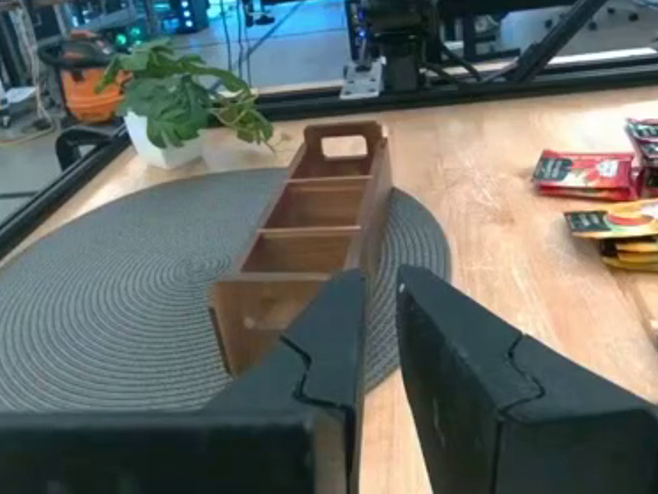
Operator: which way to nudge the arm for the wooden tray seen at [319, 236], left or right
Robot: Left
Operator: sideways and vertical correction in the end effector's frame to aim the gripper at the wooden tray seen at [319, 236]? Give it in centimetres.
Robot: 1 cm to the left; 10 cm down
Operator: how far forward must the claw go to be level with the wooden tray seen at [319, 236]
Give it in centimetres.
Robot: 24 cm
